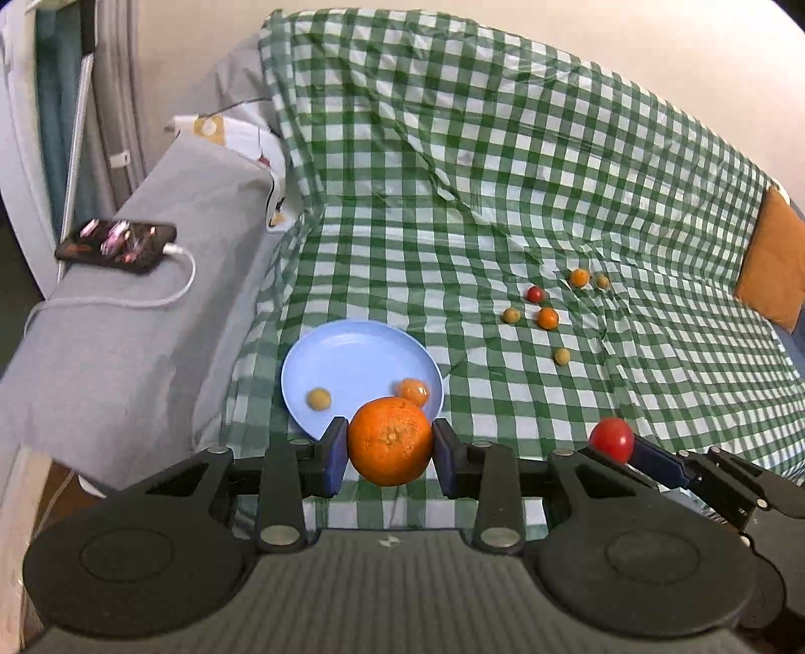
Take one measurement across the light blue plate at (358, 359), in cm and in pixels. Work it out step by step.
Real size ≈ 19.7 cm
Opposite edges: (281, 387), (434, 363)
Size in the image = sqrt((434 - 281)^2 + (387 - 363)^2) = 155 px
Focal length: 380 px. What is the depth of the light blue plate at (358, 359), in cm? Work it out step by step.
Distance = focal length * real size / size in the image = 380 * 19.7 / 155 = 48.3 cm
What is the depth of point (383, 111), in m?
0.61
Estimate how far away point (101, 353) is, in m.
0.26
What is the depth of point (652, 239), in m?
0.78
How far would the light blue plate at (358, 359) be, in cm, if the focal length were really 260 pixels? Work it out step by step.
Distance = focal length * real size / size in the image = 260 * 19.7 / 155 = 33.0 cm
